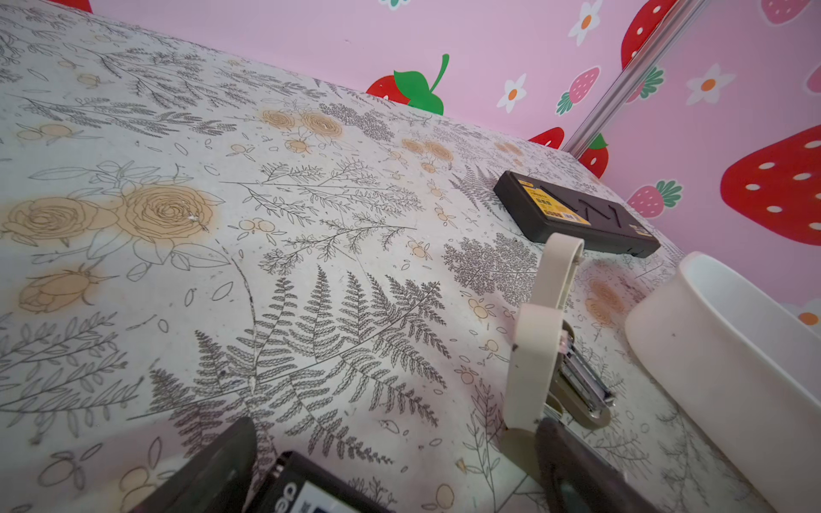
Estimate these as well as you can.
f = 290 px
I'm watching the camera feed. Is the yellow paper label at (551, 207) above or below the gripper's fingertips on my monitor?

Above.

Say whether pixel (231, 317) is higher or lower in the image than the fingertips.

Higher.

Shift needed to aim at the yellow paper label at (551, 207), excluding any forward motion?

6.8 inches to the right, 0.1 inches up.

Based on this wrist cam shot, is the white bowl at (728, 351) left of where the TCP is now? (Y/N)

N.

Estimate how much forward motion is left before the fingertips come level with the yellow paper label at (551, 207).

9.7 inches.

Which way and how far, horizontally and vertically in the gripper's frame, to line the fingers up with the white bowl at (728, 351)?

8.5 inches to the right, 1.6 inches down.

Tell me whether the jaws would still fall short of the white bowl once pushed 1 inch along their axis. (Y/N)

Y.

